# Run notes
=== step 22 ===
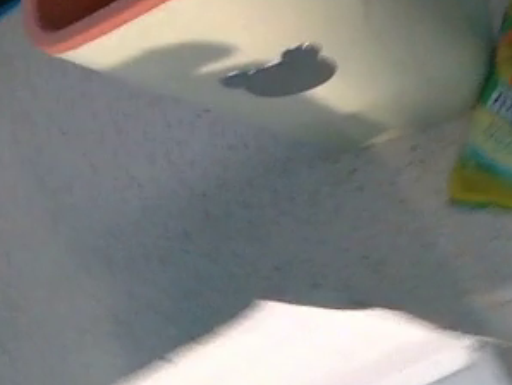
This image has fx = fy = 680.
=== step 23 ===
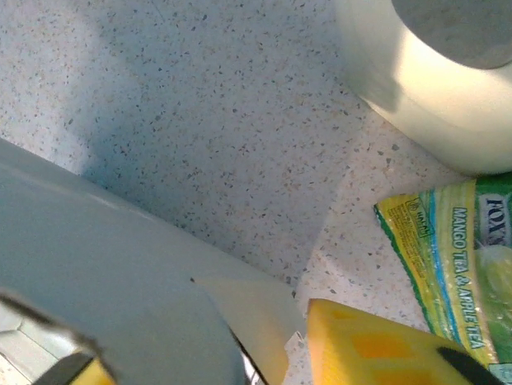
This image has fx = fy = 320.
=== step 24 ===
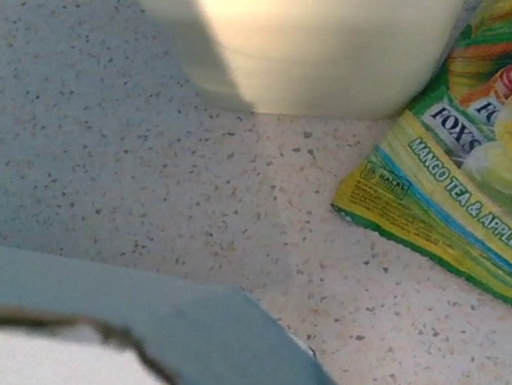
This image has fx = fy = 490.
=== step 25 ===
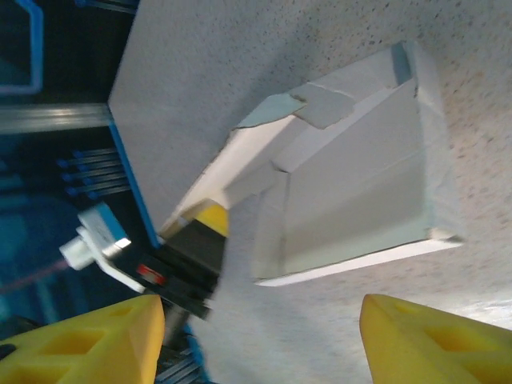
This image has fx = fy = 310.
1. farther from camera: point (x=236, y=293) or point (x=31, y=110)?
point (x=31, y=110)
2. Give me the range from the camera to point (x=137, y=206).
79.9cm
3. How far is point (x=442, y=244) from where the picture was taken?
15.5cm
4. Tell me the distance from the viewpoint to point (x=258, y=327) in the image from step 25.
49.2cm
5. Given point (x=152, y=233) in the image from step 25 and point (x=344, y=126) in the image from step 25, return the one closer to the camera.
point (x=344, y=126) in the image from step 25
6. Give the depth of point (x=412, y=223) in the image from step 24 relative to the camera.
20.4cm
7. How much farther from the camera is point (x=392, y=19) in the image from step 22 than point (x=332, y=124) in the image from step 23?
5.3cm
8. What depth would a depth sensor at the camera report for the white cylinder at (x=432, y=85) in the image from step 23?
12.1cm
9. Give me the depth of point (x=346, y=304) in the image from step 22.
38.1cm
